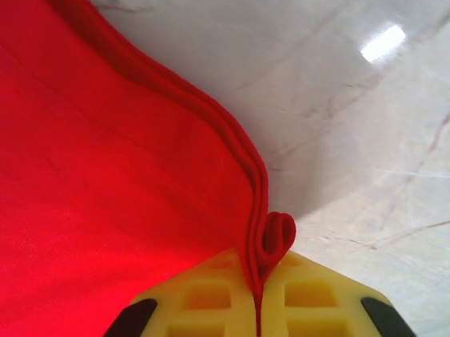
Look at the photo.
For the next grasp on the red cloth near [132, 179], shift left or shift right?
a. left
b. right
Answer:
a
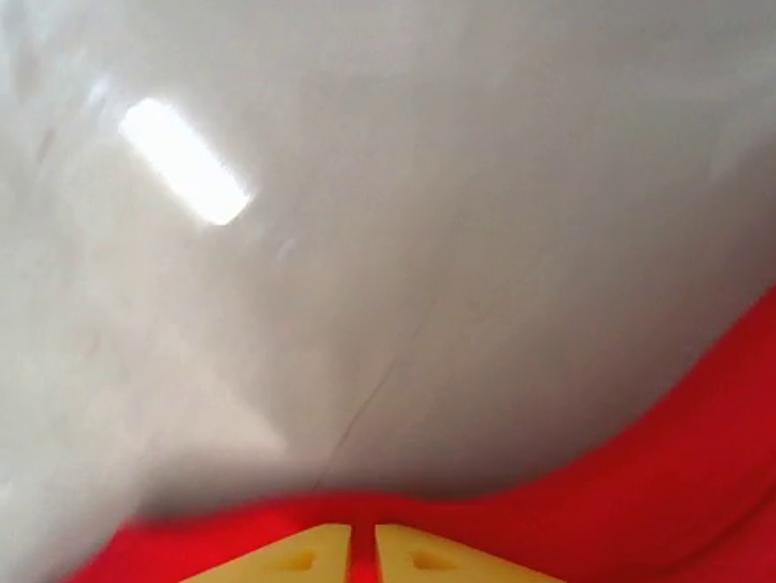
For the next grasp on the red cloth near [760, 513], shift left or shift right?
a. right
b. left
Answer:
a
